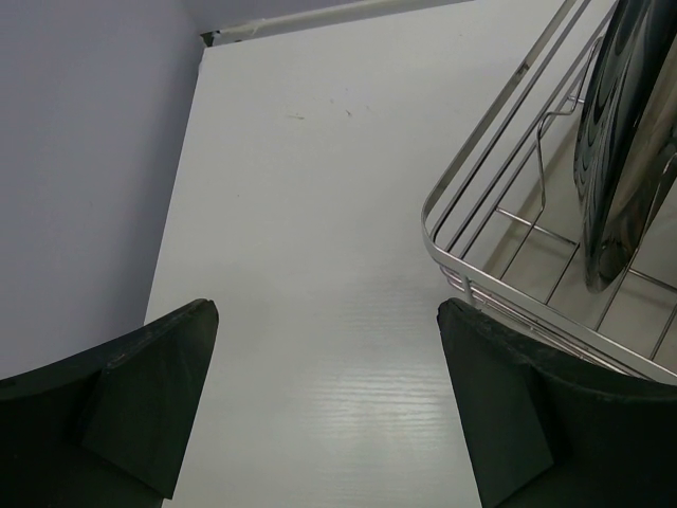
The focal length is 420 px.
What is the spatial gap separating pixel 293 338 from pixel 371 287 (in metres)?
0.073

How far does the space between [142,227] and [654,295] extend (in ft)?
1.419

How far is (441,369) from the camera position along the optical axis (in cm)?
29.3

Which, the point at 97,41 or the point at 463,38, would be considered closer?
the point at 97,41

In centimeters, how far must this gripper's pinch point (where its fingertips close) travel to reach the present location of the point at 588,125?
12.5

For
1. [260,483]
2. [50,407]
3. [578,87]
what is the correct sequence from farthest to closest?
[578,87]
[260,483]
[50,407]

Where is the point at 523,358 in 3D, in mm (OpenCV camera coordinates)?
(39, 21, 88)

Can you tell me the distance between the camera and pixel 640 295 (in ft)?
0.901

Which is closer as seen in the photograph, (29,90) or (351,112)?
(29,90)

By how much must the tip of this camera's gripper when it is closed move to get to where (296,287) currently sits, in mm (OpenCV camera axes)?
(-31, 6, 194)

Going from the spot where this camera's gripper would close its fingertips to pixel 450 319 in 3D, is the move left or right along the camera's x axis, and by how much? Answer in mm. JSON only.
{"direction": "right", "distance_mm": 42}

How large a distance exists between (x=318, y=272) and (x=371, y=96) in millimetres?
192

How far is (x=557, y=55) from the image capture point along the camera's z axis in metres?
0.378

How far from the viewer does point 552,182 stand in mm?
327

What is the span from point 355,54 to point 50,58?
0.915ft

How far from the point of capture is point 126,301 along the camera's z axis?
0.381m

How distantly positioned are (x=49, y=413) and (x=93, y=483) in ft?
0.071

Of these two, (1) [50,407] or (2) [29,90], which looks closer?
(1) [50,407]

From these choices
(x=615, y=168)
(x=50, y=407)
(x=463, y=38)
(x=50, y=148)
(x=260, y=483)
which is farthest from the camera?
(x=463, y=38)

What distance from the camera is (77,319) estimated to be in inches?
13.05

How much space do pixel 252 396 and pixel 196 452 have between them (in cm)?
5.7

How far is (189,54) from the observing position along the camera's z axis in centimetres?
51.3

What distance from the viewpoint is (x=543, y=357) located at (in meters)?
0.088

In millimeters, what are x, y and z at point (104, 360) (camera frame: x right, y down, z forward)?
(-51, 21, 88)

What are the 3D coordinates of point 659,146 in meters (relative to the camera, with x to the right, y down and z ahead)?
(0.192, -0.068, 0.247)

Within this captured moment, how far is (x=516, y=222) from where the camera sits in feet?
1.052

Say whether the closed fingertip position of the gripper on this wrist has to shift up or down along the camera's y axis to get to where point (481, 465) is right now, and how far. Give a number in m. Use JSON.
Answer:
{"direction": "down", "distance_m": 0.038}
